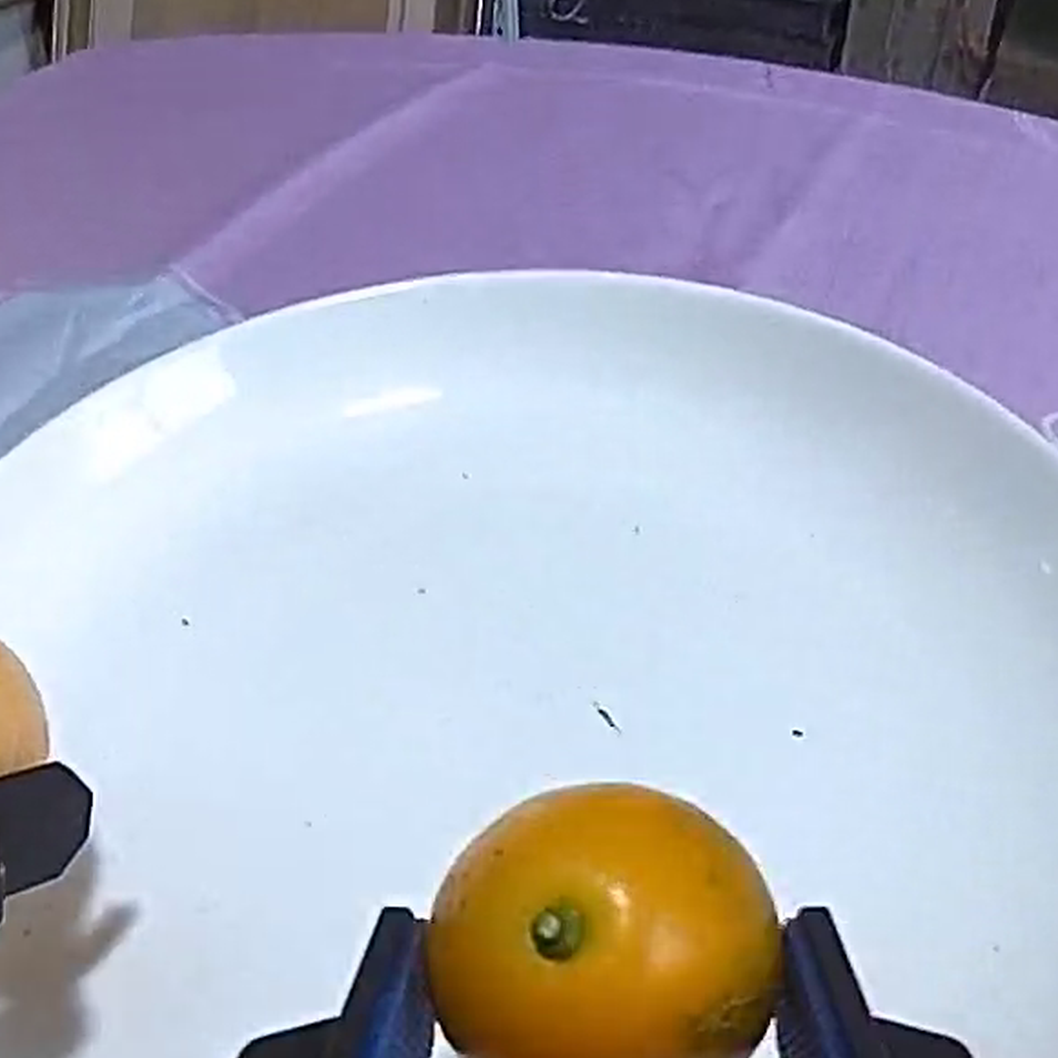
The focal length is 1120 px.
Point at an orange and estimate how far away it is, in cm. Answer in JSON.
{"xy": [605, 953], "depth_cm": 10.3}
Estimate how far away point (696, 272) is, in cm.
34.8
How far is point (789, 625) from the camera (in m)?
0.229
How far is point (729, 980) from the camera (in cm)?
10.7
